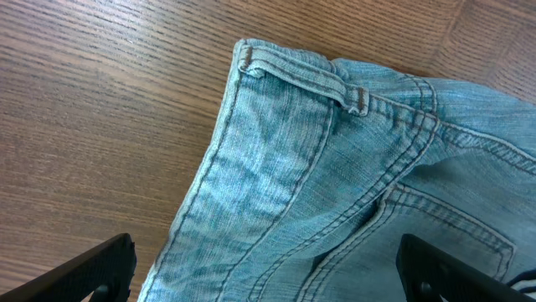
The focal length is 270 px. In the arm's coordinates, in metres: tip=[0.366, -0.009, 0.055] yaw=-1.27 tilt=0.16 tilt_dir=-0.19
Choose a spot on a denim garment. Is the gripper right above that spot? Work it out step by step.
Denim garment: at (365, 153)
Going straight down, the gripper lands at: (262, 205)
Offset right in the image ≈ 0.049 m
Offset up in the image ≈ 0.020 m
Image right, in the arm's axes = (cos(yaw), sin(yaw)) = (cos(-1.27), sin(-1.27)) = (0.296, -0.955)
Image up, in the arm's axes = (-sin(yaw), cos(yaw)) = (0.955, 0.296)
Move = offset right · image right + offset up · image up = 0.049 · (0.296, -0.955) + 0.020 · (0.955, 0.296) = (0.034, -0.041) m
Goal = tip + move = (0.366, -0.009) + (0.034, -0.041) = (0.400, -0.050) m
Length of the move = √(0.034² + (-0.041)²) = 0.053 m
Lined up (within 0.02 m)? 0.053 ≥ 0.02, so no
